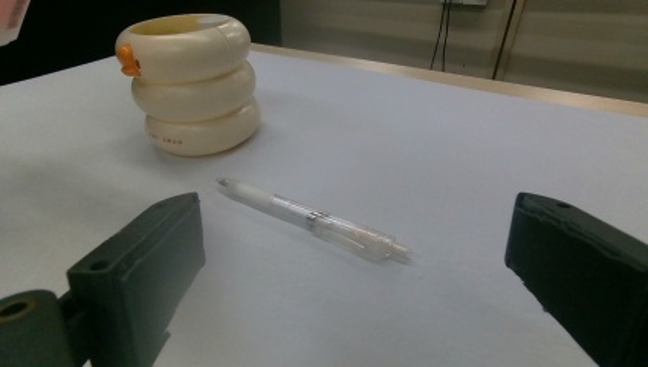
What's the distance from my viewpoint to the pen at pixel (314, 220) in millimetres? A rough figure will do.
209 mm

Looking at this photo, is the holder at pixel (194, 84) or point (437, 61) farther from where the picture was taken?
point (437, 61)

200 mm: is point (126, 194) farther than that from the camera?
yes

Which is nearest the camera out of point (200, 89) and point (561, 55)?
point (200, 89)

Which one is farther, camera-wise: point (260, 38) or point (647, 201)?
point (260, 38)

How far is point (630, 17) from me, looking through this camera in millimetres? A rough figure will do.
1094 mm

